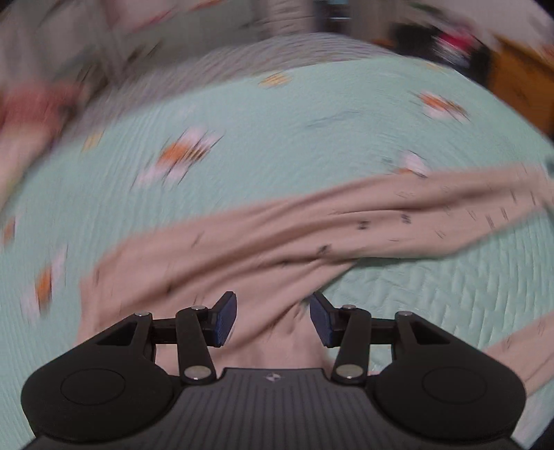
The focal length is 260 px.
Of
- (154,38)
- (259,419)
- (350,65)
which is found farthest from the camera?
(154,38)

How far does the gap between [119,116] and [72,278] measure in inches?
26.96

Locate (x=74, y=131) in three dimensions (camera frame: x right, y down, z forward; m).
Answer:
(-0.846, -0.441, 0.792)

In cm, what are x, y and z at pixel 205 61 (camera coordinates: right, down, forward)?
(-30.3, -78.9, 95.3)

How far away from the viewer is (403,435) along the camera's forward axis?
0.04 m

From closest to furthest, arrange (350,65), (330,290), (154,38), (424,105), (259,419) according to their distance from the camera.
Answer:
(259,419) → (330,290) → (424,105) → (350,65) → (154,38)

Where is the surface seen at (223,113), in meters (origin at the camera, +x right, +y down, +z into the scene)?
(-0.103, -0.261, 0.503)

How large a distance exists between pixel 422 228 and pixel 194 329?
23.9 cm

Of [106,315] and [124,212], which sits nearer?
[106,315]

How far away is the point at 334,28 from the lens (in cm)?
239.3

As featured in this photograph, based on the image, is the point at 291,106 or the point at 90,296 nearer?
the point at 90,296

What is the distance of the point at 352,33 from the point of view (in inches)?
80.41

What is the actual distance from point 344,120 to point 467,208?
0.26 m

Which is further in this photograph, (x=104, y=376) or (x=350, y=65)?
(x=350, y=65)

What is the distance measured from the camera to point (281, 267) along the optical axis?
23.6 centimetres

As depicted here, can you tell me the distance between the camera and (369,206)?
265mm

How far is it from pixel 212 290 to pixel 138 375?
182 millimetres

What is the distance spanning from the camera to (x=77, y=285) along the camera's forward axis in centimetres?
27.3

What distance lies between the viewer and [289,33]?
168.3cm

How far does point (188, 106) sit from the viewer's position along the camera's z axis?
585 millimetres

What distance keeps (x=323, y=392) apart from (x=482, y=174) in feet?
1.17

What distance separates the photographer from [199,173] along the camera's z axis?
1.208 feet

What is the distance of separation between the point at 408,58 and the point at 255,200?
0.83m
